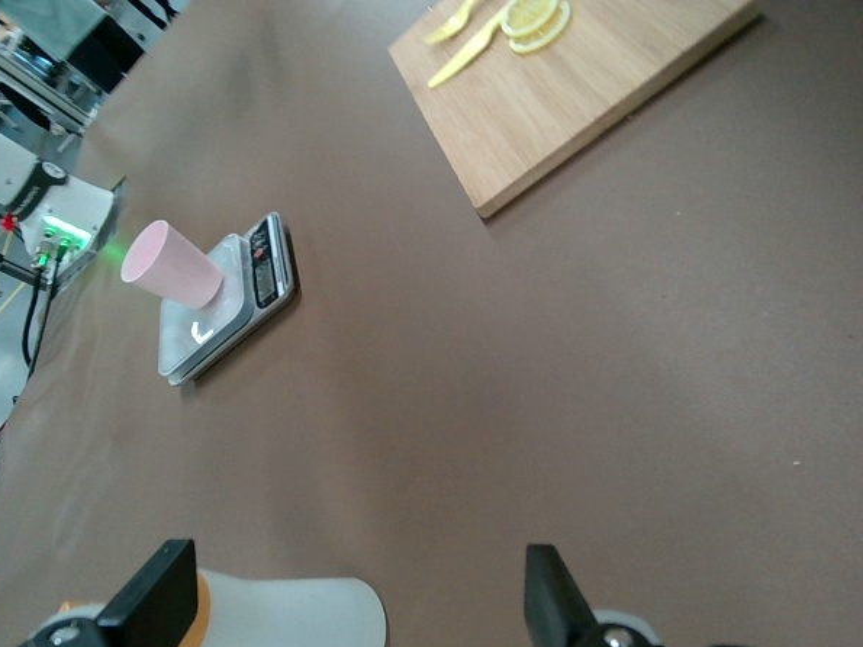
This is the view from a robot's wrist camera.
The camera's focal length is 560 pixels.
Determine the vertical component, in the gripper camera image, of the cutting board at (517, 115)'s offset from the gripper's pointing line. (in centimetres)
up: 22.5 centimetres

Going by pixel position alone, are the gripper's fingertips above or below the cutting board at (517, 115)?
below

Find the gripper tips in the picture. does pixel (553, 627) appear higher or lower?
lower

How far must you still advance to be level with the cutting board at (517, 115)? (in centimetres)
34.7 centimetres

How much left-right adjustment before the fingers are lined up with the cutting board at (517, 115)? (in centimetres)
right: 11.3 centimetres

